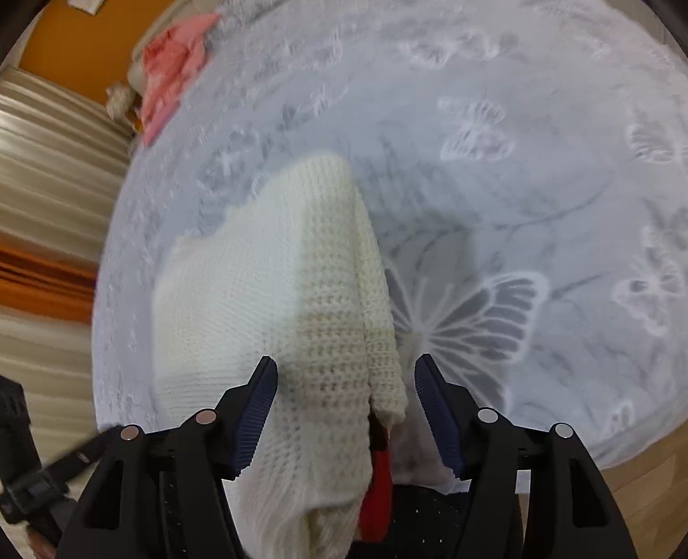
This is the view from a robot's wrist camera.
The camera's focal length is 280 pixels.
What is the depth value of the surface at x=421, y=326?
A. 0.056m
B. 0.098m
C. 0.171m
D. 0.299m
C.
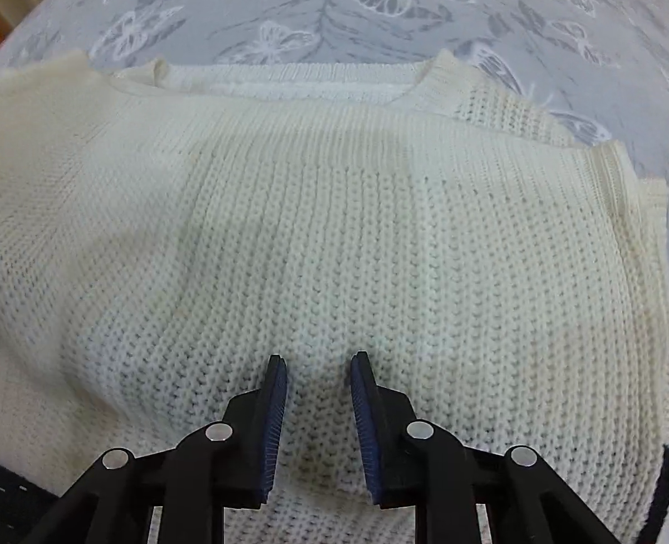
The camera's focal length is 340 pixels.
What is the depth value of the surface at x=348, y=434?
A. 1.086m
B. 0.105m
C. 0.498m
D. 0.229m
B.
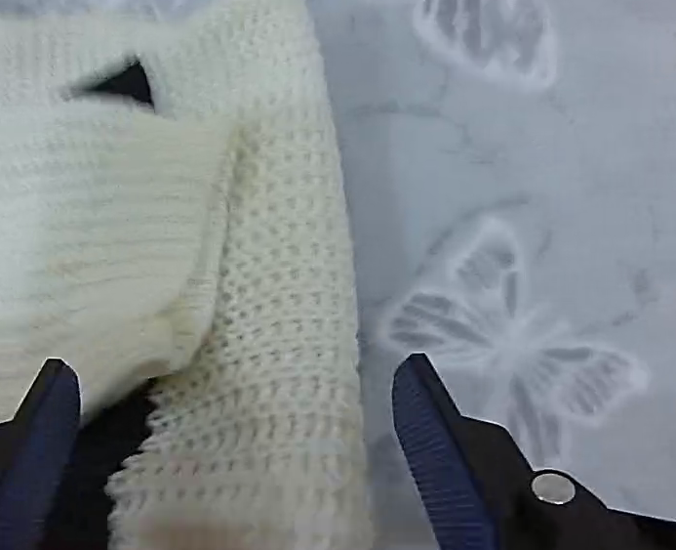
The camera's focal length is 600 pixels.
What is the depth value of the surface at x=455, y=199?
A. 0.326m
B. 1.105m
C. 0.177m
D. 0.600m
C.
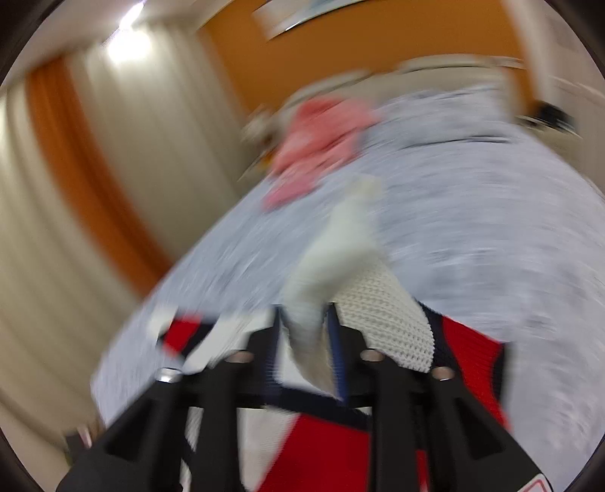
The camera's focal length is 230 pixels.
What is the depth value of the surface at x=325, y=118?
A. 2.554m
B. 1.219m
B.
